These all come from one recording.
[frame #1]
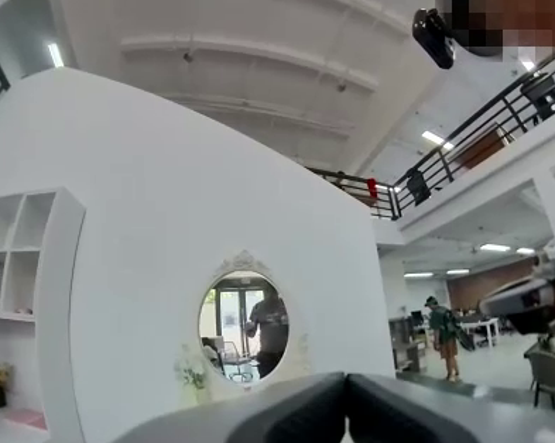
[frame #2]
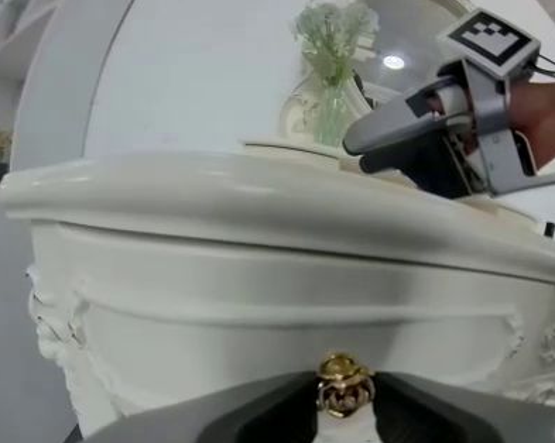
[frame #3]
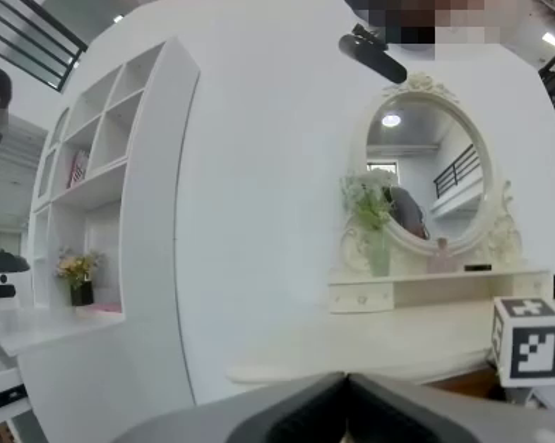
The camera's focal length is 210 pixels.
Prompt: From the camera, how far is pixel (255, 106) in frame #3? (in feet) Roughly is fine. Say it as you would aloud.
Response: Three feet

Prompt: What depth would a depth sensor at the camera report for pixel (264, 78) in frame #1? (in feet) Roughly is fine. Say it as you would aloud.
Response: Sixteen feet

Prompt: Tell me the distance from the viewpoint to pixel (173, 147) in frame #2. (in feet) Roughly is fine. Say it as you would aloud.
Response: Two feet

